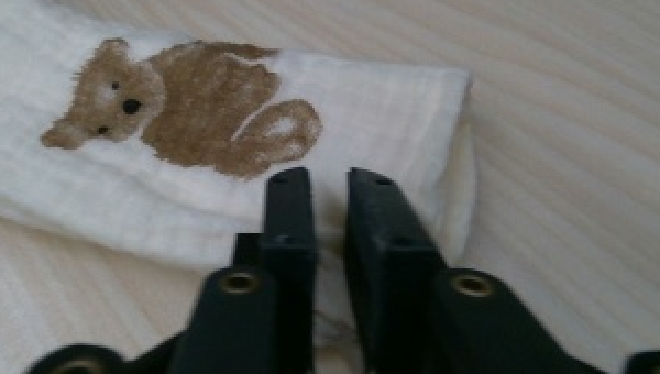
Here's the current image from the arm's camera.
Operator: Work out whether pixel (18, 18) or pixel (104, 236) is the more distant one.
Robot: pixel (18, 18)
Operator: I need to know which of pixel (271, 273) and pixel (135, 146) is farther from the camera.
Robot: pixel (135, 146)
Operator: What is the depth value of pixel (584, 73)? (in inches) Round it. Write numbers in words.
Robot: six inches
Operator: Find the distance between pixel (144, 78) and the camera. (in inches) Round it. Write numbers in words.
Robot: five inches
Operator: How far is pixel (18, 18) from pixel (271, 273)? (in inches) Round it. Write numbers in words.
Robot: five inches
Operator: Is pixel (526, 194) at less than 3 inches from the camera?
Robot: nope
